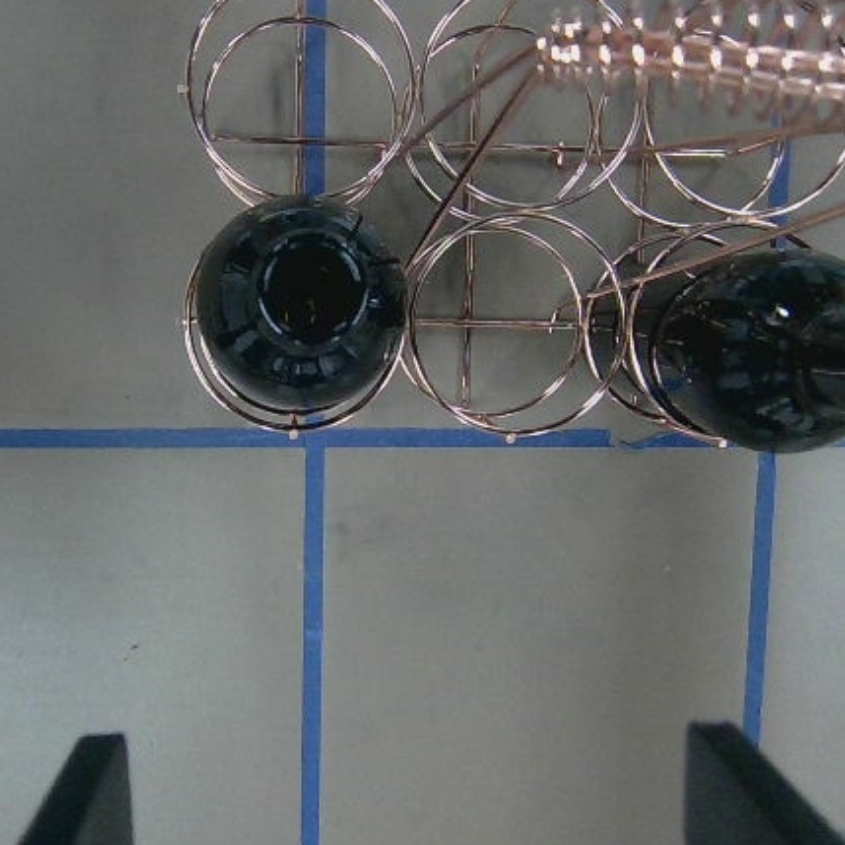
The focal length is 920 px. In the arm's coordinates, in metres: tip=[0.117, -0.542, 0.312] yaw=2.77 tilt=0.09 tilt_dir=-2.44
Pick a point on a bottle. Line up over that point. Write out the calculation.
Bottle: at (300, 284)
Spot straight below the gripper: (333, 504)
Gap right in the image ~ -0.014 m
Gap up in the image ~ 0.094 m
Image right, in the arm's axes = (cos(yaw), sin(yaw)) = (cos(2.77), sin(2.77)) = (-0.932, 0.363)
Image up, in the arm's axes = (-sin(yaw), cos(yaw)) = (-0.363, -0.932)
Move = gap right * image right + gap up * image up = -0.014 * (-0.932, 0.363) + 0.094 * (-0.363, -0.932) = (-0.021, -0.093) m
Goal = tip + move = (0.117, -0.542) + (-0.021, -0.093) = (0.096, -0.635) m
Length of the move = sqrt((-0.021)**2 + (-0.093)**2) = 0.095 m
Lined up to begin with (within 0.02 m)? 0.095 >= 0.02, so no
